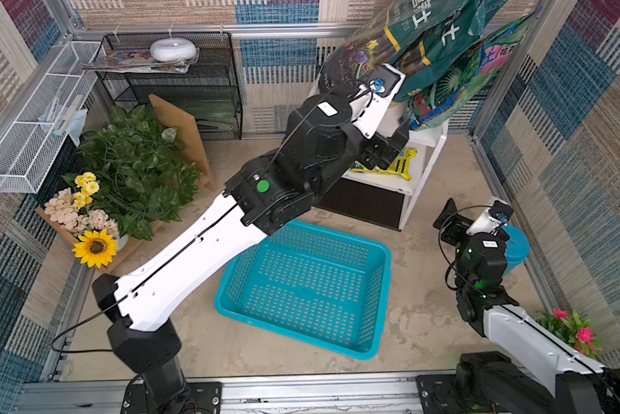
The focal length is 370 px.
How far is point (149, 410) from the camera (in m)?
0.688
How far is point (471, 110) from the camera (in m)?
1.210
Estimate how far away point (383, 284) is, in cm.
80.3
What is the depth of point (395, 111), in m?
0.796
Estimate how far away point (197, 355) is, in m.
0.814
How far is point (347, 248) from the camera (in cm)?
89.4
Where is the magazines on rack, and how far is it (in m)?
(135, 60), 0.927 m
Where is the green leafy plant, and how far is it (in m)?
(130, 157), 0.838 m
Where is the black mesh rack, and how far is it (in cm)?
(210, 91), 112.9 cm
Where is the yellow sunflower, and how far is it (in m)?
(94, 249), 0.712 m
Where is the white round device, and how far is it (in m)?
(172, 49), 0.878 m
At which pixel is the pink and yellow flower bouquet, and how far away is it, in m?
(71, 208), 0.756 m
